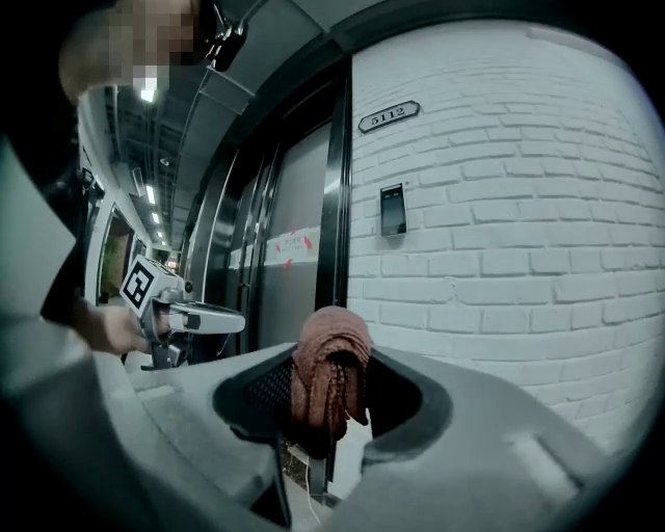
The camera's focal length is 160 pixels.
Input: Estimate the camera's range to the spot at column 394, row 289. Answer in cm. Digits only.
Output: 40.2
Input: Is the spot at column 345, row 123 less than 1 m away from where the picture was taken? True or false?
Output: true
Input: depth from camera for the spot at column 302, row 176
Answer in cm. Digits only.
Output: 104.8
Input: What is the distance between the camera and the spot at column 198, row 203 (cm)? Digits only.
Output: 299.5
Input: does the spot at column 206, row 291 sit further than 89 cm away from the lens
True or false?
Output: true
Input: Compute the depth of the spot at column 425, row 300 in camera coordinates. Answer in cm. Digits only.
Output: 35.0
